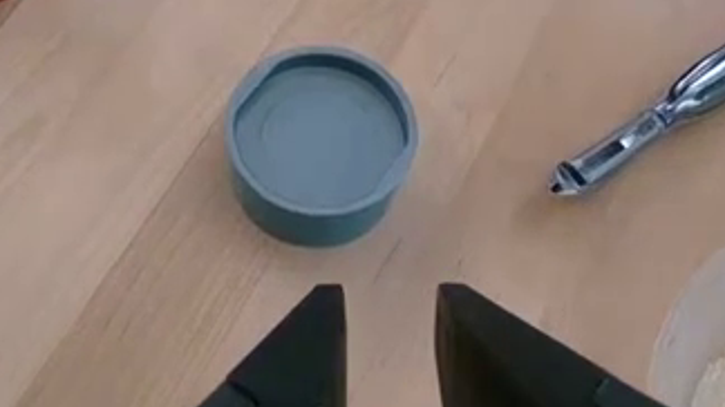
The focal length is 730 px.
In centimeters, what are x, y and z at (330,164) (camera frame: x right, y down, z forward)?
(-1.1, -1.3, 24.7)

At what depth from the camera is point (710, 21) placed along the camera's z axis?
329 millimetres

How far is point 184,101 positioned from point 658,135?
18.9 cm

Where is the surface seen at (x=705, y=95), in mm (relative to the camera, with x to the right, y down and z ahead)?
(141, -45, 303)

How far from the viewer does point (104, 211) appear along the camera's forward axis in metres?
0.257

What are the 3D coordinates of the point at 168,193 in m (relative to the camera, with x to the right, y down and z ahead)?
(-0.071, -0.004, 0.263)

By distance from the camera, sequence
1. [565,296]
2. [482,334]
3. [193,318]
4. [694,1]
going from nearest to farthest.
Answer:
1. [482,334]
2. [193,318]
3. [565,296]
4. [694,1]

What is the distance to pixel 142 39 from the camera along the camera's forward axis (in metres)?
0.285

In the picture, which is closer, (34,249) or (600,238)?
(34,249)

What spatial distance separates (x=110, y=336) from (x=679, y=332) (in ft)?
0.601

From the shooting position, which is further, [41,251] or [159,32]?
[159,32]

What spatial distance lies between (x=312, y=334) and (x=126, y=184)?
7.73 inches

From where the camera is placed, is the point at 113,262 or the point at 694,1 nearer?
the point at 113,262

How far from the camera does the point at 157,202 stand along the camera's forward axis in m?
0.261

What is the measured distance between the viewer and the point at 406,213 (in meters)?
0.273

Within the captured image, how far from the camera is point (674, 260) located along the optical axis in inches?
11.10

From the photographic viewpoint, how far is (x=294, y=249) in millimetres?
262

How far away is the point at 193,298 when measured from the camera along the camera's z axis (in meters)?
0.250

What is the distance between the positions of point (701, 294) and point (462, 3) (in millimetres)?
154

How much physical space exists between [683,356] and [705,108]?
118 mm

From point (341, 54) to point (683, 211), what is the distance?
14.9 cm

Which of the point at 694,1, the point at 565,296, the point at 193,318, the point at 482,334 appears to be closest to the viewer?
the point at 482,334

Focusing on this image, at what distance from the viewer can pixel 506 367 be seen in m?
0.079
